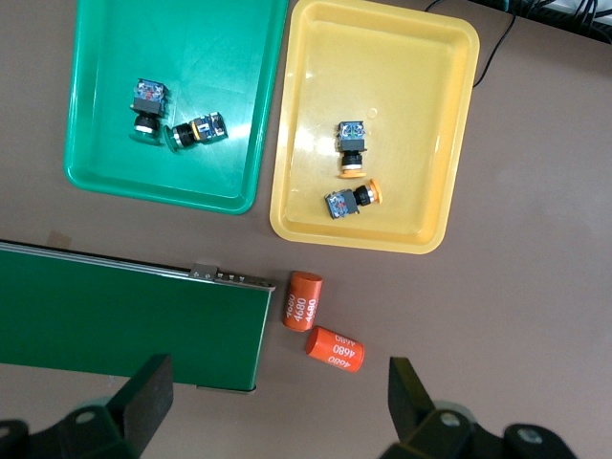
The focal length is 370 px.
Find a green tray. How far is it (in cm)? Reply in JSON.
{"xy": [211, 52], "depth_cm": 50.4}
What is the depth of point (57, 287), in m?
0.466
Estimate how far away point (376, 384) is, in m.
0.617
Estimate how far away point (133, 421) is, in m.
0.116
